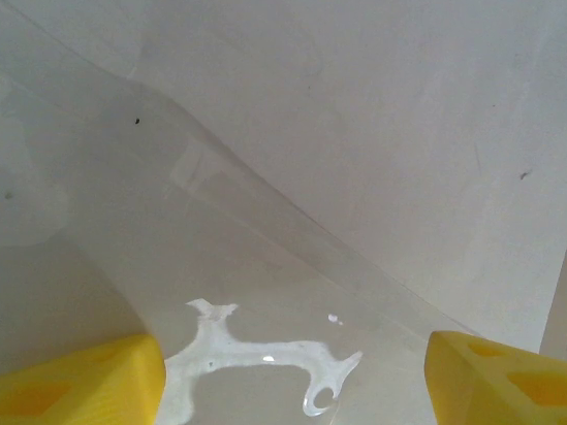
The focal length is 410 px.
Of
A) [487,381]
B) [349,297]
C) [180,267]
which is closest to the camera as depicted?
[487,381]

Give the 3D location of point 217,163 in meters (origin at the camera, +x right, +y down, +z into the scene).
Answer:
(-0.015, -0.011, 0.089)

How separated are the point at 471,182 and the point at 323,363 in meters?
0.068

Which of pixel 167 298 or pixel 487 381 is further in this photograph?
pixel 167 298

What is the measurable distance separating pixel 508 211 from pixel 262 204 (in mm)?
85

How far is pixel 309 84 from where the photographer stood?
93 millimetres

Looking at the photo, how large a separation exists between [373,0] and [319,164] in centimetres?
4.1

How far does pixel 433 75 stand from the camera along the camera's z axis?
10.6 cm

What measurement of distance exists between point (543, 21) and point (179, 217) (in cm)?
11.8

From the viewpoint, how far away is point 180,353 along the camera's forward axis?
0.317 ft

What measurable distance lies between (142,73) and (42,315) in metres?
0.053

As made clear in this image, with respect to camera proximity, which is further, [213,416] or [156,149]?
[213,416]

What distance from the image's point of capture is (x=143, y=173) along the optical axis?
8.4cm

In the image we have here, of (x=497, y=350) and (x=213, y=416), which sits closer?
(x=497, y=350)

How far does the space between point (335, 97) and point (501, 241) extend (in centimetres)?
7.8

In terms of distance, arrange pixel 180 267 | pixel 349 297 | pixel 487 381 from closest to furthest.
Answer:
pixel 487 381, pixel 180 267, pixel 349 297

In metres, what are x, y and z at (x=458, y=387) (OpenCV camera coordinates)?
(0.033, 0.033, 0.078)

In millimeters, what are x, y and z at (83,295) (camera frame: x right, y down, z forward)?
(-42, 17, 85)

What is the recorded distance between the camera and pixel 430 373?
0.092 metres

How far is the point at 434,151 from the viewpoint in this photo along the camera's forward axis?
112mm

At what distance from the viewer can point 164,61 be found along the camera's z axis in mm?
80

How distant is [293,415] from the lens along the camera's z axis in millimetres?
115

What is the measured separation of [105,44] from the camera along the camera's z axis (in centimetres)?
7.5
